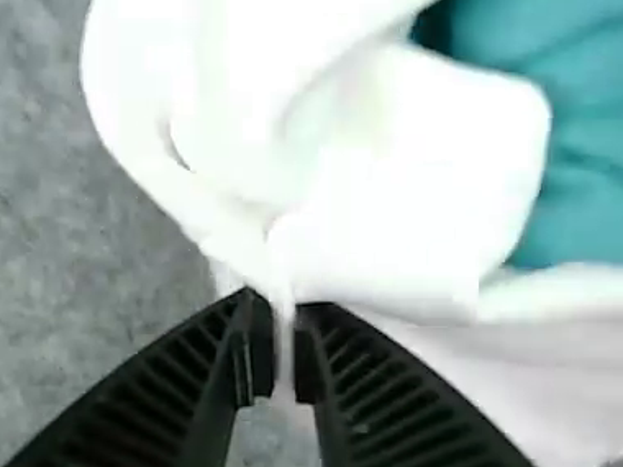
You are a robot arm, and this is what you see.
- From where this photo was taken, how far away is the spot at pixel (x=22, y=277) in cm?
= 19.0
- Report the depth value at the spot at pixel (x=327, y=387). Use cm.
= 10.4
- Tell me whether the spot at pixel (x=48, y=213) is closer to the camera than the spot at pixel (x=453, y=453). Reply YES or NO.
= NO.
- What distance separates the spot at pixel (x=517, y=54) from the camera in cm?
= 14.0
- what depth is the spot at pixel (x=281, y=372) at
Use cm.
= 12.9
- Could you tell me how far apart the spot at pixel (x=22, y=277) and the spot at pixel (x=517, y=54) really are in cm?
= 13.1
